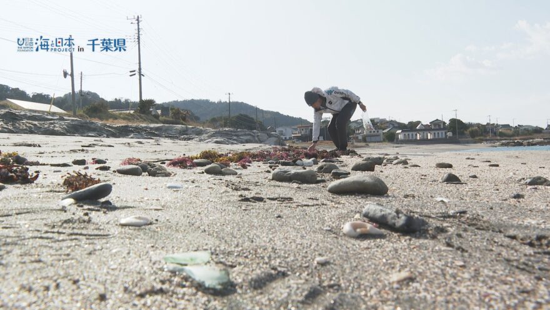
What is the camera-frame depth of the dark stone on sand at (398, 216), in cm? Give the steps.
Edge pixels: (362, 208), (423, 229)
True size across the view ≈ 33.2 cm
Apparent size = √((423 − 362)² + (229 − 208)²) = 65 px
Focal length ≈ 360 px
Depth = focal length × true size ÷ apparent size = 360 × 33.2 ÷ 65 = 183.9 cm
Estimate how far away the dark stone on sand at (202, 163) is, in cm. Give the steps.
Edge pixels: (192, 162), (212, 162)
True size across the view ≈ 32.0 cm
Apparent size = 212 − 192 = 20 px
Depth = focal length × true size ÷ apparent size = 360 × 32.0 ÷ 20 = 576.0 cm
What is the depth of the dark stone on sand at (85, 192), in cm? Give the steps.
Edge pixels: (63, 199), (110, 183)
True size across the view ≈ 34.3 cm
Apparent size = √((110 − 63)² + (199 − 183)²) = 50 px
Depth = focal length × true size ÷ apparent size = 360 × 34.3 ÷ 50 = 247.0 cm
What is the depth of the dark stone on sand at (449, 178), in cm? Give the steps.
Edge pixels: (440, 179), (460, 180)
True size across the view ≈ 22.4 cm
Apparent size = √((460 − 440)² + (180 − 179)²) = 20 px
Depth = focal length × true size ÷ apparent size = 360 × 22.4 ÷ 20 = 403.2 cm
